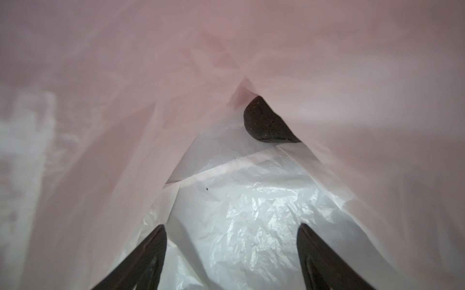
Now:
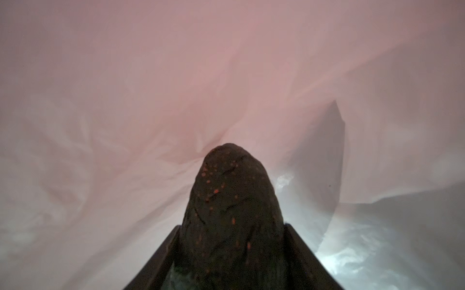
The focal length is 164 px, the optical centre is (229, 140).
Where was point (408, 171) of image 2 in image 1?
[369, 162]
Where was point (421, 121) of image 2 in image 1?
[391, 123]
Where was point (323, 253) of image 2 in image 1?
[289, 215]
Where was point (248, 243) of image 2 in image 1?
moved
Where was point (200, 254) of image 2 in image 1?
on the gripper
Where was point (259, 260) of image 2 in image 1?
on the gripper
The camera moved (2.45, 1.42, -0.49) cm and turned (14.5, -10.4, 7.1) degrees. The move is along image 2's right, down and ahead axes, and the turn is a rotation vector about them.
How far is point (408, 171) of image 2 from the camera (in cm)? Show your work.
Same point in image 1: (369, 162)
Lens distortion: small
Corrected for the turn = (369, 162) rotated by (-14.5, 10.4, -7.1) degrees = (448, 191)
Shift in x = 448 - 408 = 40 px
Pixels from centre = 448 - 229 = 219 px
Depth = (focal length · move right - pixels from centre · move ahead) / shift = (164 · 2.45 - 219 · (-0.49)) / 40 = (401.8 - (-107.31)) / 40 = 509.11 / 40 = 12.7 cm
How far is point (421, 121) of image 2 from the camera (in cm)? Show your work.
Same point in image 1: (391, 123)
Lens distortion: small
Corrected for the turn = (391, 123) rotated by (-14.5, 10.4, -7.1) degrees = (459, 139)
Shift in x = 459 - 421 = 38 px
Pixels from centre = 459 - 229 = 230 px
Depth = (focal length · move right - pixels from centre · move ahead) / shift = (164 · 2.45 - 230 · (-0.49)) / 38 = (401.8 - (-112.7)) / 38 = 514.5 / 38 = 13.5 cm
